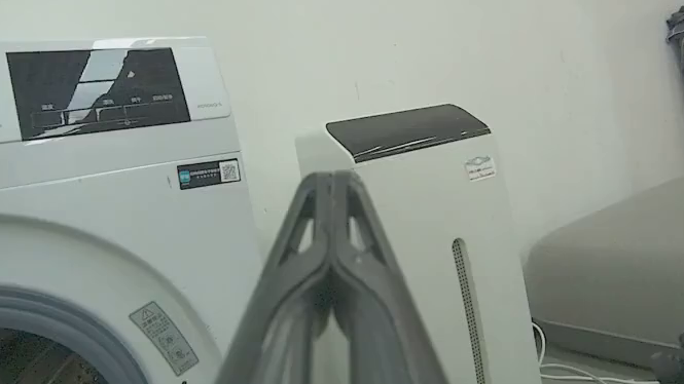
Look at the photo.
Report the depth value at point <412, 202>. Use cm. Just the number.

88.8

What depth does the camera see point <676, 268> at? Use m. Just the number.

1.163

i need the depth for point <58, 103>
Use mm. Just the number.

451

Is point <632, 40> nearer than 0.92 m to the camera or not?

no

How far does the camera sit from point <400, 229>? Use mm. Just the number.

866

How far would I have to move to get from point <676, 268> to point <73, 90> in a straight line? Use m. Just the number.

1.272

